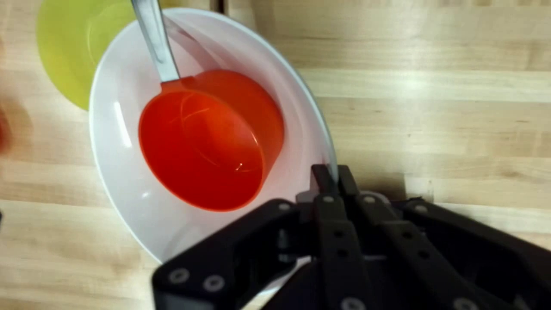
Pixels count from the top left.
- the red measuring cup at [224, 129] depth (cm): 22
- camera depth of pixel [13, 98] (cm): 35
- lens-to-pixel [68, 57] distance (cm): 30
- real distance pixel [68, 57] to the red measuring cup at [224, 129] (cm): 19
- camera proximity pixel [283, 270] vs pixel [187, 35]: pixel [283, 270]
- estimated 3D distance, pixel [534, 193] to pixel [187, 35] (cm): 35
